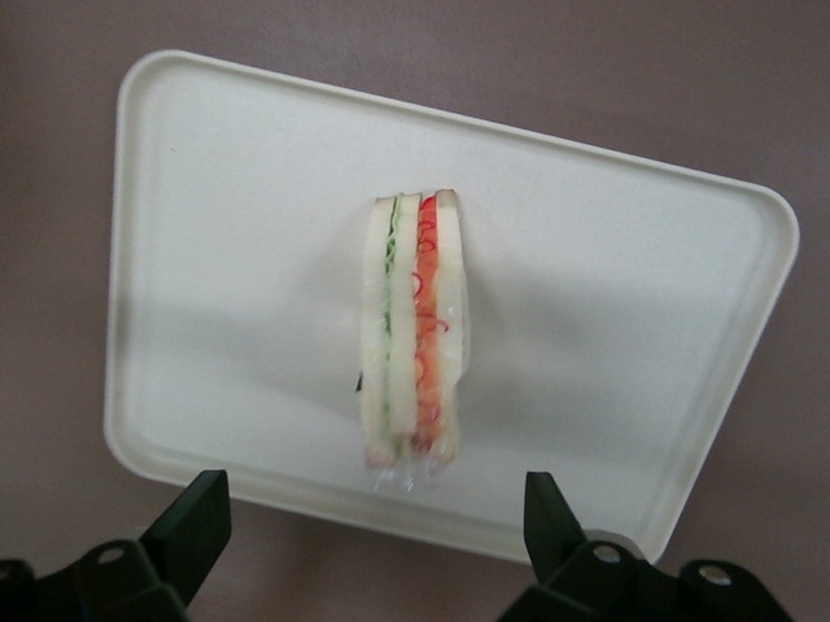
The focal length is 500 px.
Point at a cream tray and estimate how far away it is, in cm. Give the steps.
Location: (234, 233)
Endpoints: (110, 252), (733, 395)
Size in the image = sqrt((733 - 110)^2 + (395 - 252)^2) = 639 px
Real size ≈ 38.2 cm
Distance = focal length * real size / size in the image = 500 * 38.2 / 639 = 29.9 cm
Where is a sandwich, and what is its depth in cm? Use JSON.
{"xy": [416, 329], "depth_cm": 24.0}
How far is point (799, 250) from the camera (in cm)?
27.5
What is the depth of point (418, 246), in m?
0.251
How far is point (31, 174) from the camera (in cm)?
29.5
